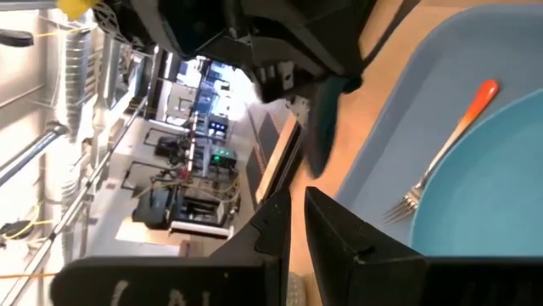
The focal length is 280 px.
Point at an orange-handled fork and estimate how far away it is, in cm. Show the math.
Location: (405, 206)
Opposite edges: (391, 223), (497, 82)
Span in pixels = sqrt((497 - 391)**2 + (223 - 82)**2) = 176 px
Actual span ~ 17.6 cm
Depth = focal length * actual span / span in pixels = 280 * 17.6 / 176 = 28.0 cm
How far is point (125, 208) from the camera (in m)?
4.679
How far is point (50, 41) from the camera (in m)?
3.385
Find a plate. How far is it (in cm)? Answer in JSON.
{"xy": [478, 219], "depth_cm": 22.8}
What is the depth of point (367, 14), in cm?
47.1
